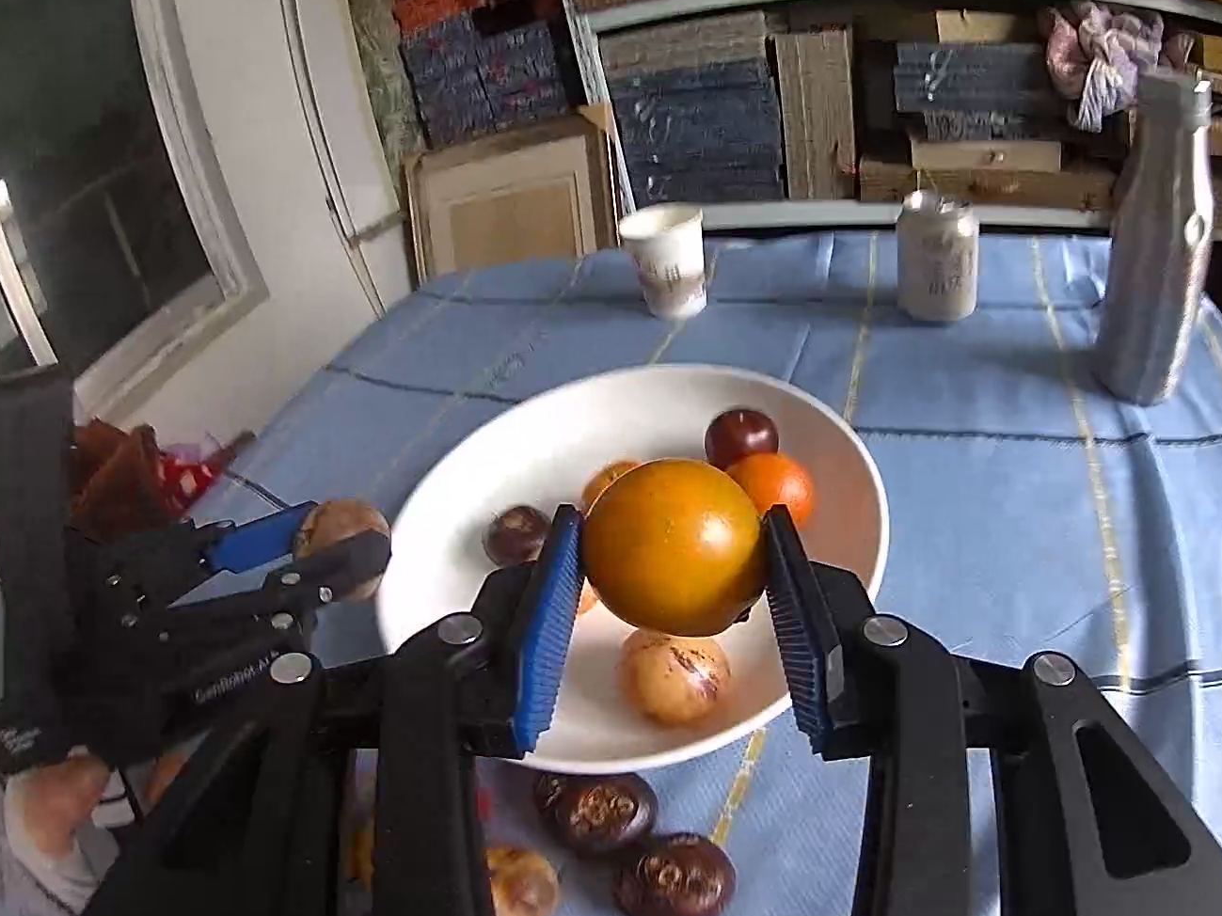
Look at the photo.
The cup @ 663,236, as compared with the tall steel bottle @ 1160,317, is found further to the left in the image.
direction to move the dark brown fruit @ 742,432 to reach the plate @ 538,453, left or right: left
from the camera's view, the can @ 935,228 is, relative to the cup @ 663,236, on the right.
